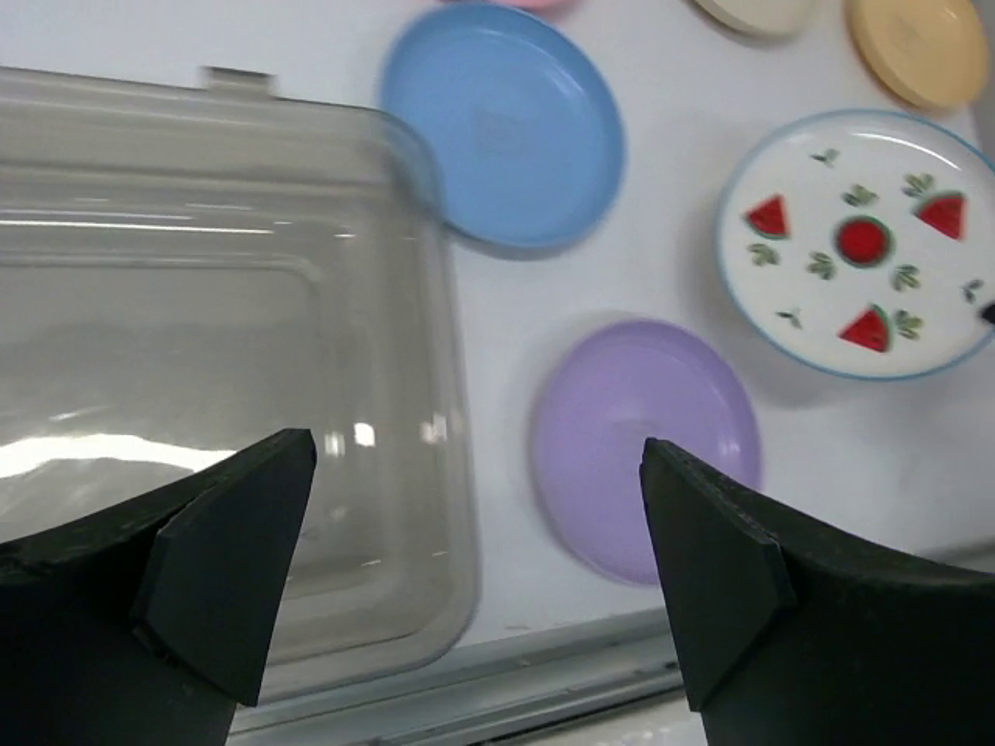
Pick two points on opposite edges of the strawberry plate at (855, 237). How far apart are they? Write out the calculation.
True size ≈ 21.8 cm
Edges: (855, 111), (855, 376)
Size in the image = 376 - 111 = 265 px
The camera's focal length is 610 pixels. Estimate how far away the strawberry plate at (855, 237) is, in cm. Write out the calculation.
Distance from the camera = focal length * true size / size in the image = 610 * 21.8 / 265 = 50.2 cm
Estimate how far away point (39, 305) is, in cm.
34.9
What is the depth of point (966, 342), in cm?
47.3
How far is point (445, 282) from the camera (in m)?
0.35
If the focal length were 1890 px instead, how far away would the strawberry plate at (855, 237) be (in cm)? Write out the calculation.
Distance from the camera = focal length * true size / size in the image = 1890 * 21.8 / 265 = 155.5 cm
